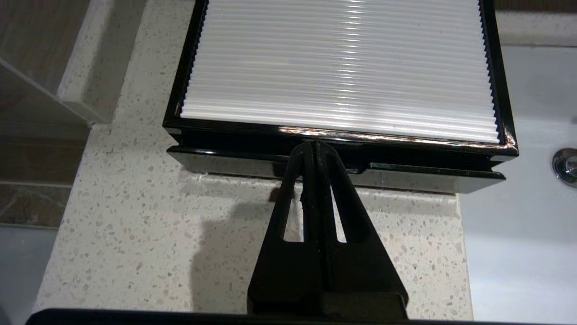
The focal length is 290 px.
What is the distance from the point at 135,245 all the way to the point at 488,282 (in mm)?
367

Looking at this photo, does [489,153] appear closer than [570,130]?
Yes

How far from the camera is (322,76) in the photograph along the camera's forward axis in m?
0.19

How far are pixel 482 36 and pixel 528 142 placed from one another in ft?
0.92

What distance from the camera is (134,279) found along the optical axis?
21.3 cm

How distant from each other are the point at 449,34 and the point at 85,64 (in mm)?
271

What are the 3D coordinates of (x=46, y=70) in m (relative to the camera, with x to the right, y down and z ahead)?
(-0.170, -0.067, 0.205)

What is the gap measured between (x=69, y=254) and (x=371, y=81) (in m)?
0.25

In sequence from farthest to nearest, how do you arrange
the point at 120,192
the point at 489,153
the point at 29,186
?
the point at 29,186
the point at 120,192
the point at 489,153

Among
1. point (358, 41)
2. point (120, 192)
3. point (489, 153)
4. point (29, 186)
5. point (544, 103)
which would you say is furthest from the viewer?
point (29, 186)

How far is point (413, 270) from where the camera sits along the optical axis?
21.2 centimetres

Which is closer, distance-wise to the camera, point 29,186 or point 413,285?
point 413,285

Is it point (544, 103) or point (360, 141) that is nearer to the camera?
point (360, 141)

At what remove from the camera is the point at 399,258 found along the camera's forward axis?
0.21 m

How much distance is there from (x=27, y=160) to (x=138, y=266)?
0.940 ft

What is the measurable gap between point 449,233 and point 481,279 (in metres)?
0.17

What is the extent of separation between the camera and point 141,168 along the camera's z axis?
0.794ft

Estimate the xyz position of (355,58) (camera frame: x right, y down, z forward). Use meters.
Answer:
(0.045, -0.071, 0.193)

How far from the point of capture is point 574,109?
14.60 inches

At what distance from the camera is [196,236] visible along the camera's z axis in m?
0.22

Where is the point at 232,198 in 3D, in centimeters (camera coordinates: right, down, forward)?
(-4.4, 2.6, 23.2)

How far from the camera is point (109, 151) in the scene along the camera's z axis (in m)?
0.25

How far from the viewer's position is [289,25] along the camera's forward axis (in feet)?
0.67
